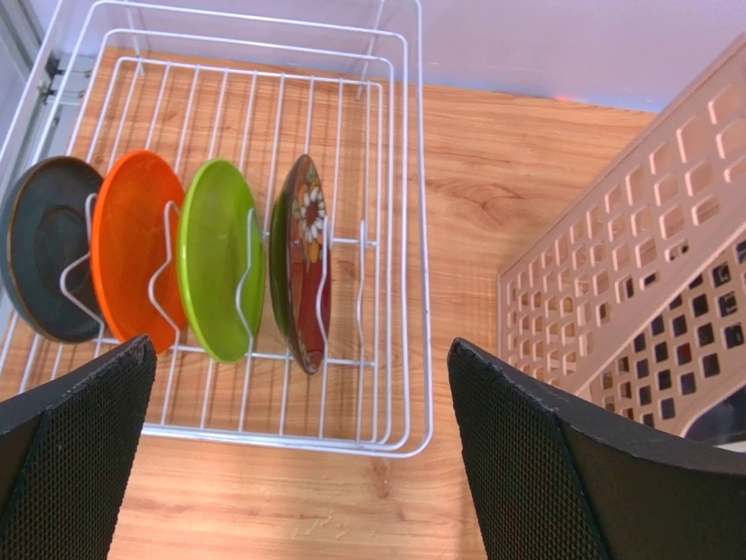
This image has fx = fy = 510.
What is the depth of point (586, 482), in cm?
7.6
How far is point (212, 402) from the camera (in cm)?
41.2
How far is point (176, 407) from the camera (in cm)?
40.8
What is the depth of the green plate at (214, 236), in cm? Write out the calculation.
Actual span ≈ 14.3 cm
Opposite edges: (208, 161), (232, 361)
Apparent span = √((232 − 208)² + (361 − 161)²) = 201 px
Distance = focal length × actual span ÷ apparent span = 510 × 14.3 ÷ 201 = 36.3 cm
